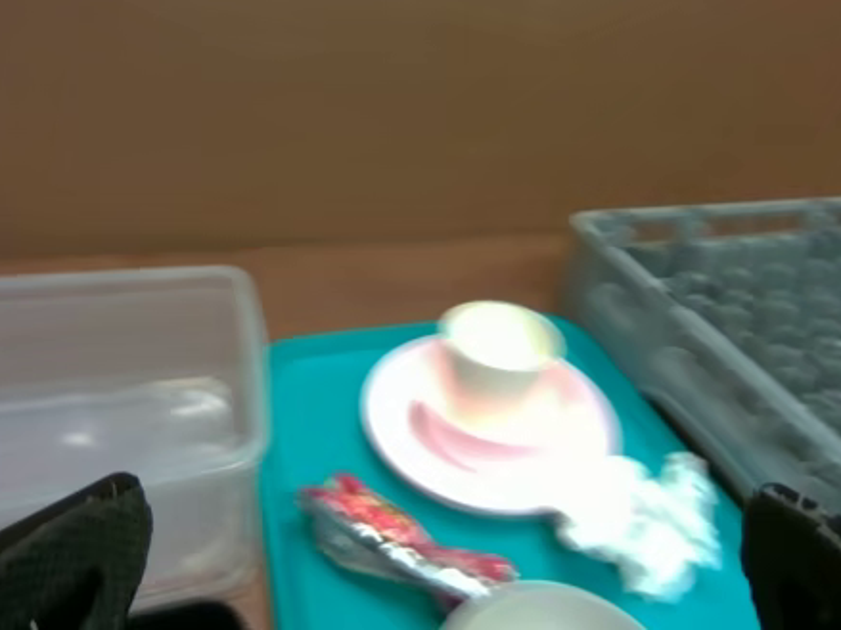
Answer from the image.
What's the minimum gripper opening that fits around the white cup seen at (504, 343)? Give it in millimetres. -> 77 mm.
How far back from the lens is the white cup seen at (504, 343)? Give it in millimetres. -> 418 mm.
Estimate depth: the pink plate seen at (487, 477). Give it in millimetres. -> 418 mm.
